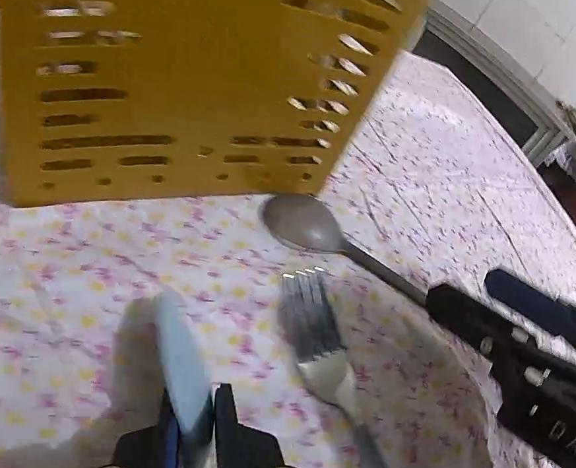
Operator: So how far is the spot at pixel (367, 270) from the spot at pixel (406, 263) in inches?
Robot: 1.2 inches
Operator: The spot at pixel (367, 270) — depth in inches?
Robot: 7.6 inches
Operator: Could you tell me how far apart the spot at pixel (228, 375) and the spot at pixel (443, 414) really are in inches?
Robot: 4.0 inches
Operator: What's the camera's distance to the spot at pixel (407, 151) in inches?
Robot: 11.3 inches
Operator: Is the spot at pixel (228, 375) set back farther from the camera than the spot at pixel (406, 263)? Reply YES or NO.
Robot: NO
